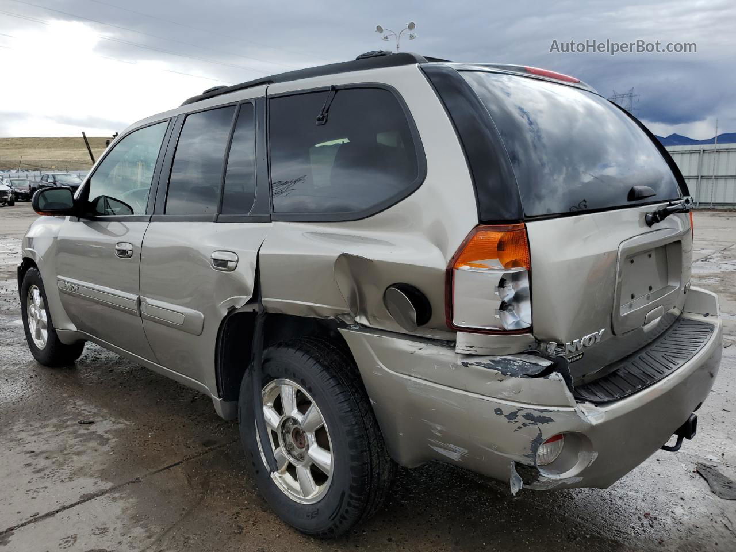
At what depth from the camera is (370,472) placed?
2.21 m

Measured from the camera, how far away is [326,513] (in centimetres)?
234

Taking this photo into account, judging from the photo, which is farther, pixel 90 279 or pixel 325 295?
pixel 90 279

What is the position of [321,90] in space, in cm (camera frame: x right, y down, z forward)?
(-19, -77, 246)

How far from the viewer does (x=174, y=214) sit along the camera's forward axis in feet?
10.0

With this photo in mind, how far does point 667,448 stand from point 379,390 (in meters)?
1.23

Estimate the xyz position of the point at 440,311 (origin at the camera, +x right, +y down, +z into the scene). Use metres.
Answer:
(0.24, 0.12, 1.93)

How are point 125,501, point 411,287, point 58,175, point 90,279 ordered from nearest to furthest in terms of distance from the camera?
point 411,287 → point 125,501 → point 90,279 → point 58,175

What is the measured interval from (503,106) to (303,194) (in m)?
0.86

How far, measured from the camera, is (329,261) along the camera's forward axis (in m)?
2.18

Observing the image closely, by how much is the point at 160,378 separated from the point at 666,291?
3.48m

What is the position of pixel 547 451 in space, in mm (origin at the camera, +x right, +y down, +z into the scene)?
(566, 552, 1875)

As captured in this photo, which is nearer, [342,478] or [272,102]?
[342,478]

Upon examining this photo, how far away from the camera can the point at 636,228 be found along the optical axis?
88.0 inches

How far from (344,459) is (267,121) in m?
1.49

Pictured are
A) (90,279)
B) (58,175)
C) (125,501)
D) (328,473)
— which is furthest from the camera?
(58,175)

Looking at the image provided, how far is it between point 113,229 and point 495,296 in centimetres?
249

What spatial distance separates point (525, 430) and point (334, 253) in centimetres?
89

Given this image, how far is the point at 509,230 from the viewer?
6.14 ft

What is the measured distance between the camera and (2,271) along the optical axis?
381 inches

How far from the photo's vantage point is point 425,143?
205cm

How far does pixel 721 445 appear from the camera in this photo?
328cm

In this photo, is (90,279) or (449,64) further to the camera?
(90,279)
